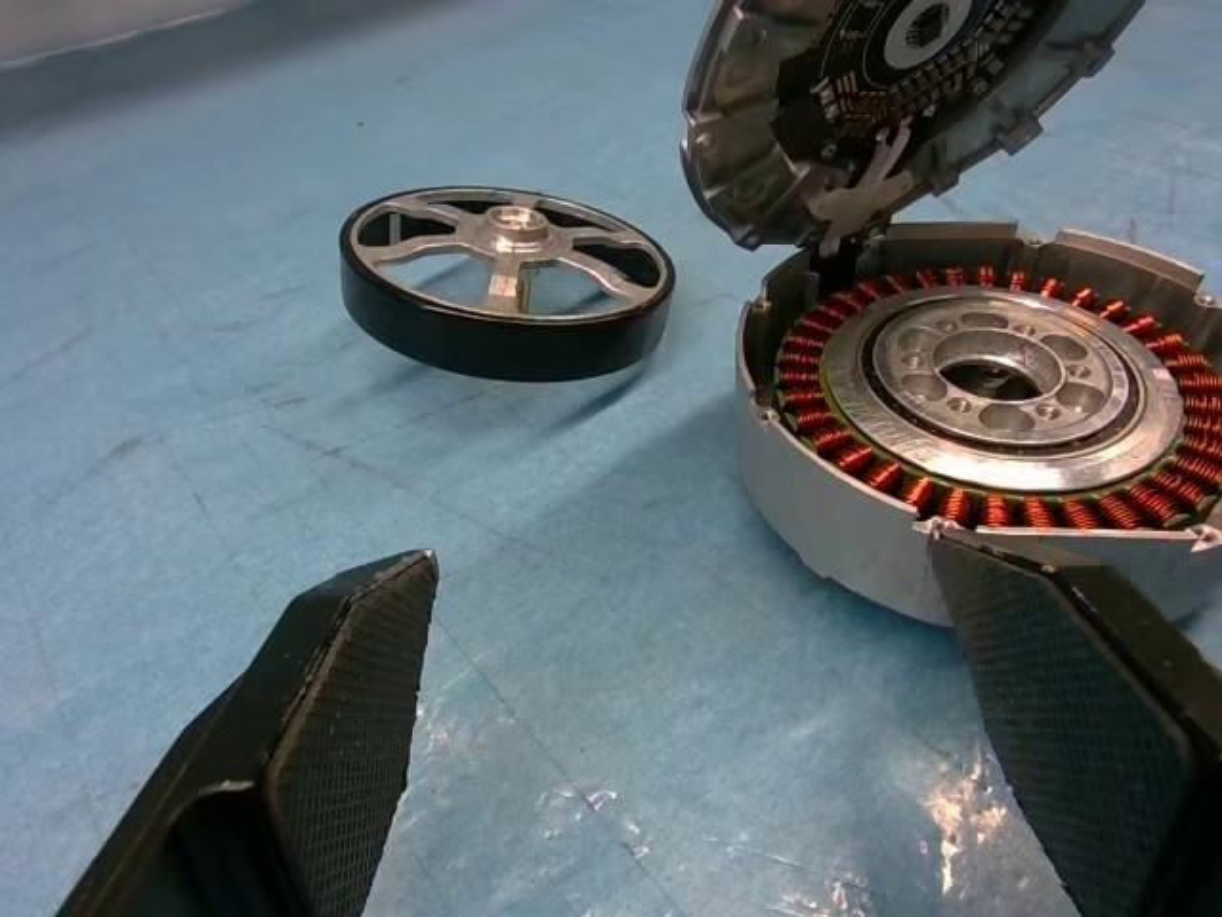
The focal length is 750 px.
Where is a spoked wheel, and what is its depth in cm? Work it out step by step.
Pixel: (520, 234)
Opposite edges: (343, 266), (668, 302)
Size in pixels = √((668 − 343)² + (302 − 266)²) = 327 px
Real size ≈ 7.4 cm
Depth = focal length × real size / size in pixels = 750 × 7.4 / 327 = 17.0 cm
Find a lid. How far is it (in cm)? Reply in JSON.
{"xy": [837, 113], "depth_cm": 13.1}
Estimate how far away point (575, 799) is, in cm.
11.4
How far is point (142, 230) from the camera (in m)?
0.251
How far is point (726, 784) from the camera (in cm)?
11.5
